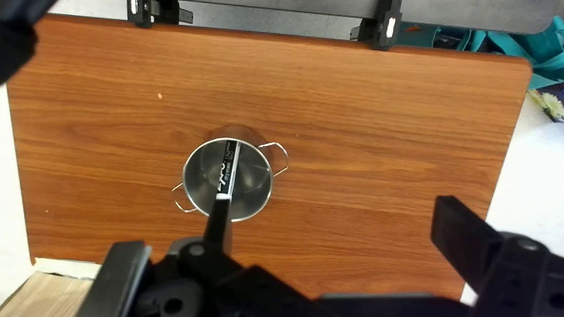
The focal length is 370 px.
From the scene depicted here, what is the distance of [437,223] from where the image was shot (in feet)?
0.533

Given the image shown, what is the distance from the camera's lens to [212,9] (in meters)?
0.474

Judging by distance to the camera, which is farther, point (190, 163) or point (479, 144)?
point (479, 144)

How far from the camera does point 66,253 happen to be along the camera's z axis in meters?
0.506

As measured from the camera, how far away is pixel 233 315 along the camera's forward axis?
0.092 metres

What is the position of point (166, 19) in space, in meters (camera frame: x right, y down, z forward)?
(-0.133, -0.161, 0.431)

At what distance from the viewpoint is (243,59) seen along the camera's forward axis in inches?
16.30

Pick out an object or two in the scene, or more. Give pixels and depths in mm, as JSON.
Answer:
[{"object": "pot", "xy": [261, 187], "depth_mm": 432}, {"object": "marker", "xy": [227, 169], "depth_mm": 404}]

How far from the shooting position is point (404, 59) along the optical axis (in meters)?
0.408

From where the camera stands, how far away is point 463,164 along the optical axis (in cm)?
44.7

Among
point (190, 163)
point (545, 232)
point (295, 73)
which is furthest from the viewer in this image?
point (545, 232)

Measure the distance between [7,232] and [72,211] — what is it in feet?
3.696

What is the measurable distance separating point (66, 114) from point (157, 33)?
0.501ft

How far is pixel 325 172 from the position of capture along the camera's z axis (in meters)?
0.457

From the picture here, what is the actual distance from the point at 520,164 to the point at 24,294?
1.287 metres

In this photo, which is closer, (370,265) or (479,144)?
(479,144)

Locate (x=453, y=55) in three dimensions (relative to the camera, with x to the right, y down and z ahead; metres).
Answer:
(0.184, -0.111, 0.410)

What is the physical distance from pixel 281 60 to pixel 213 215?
0.303m
